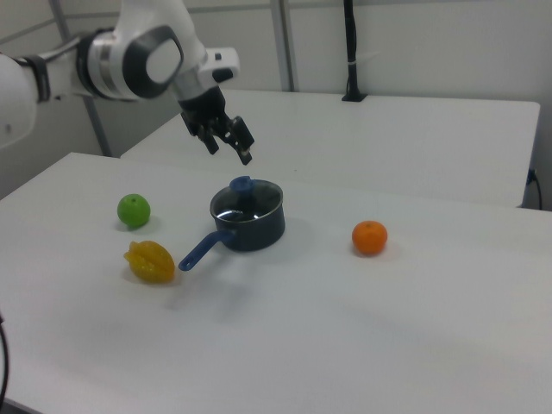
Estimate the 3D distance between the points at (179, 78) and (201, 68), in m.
0.038
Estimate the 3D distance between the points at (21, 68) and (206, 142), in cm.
44.1
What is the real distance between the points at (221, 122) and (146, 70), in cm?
20.4
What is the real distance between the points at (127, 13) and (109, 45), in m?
0.053
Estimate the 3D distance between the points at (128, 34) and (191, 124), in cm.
27.2
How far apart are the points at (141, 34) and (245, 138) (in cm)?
27.5
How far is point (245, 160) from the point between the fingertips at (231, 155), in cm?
5.0
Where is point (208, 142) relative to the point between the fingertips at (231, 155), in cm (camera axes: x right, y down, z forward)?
-4.6, -2.6, 0.5
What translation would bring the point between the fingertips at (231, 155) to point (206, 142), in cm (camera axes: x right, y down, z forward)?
-4.9, -2.5, 0.1
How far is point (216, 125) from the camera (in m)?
0.932
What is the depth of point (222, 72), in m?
0.853
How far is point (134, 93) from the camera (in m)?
0.756
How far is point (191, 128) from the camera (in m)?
1.004
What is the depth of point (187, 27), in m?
0.809
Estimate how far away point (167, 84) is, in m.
0.784
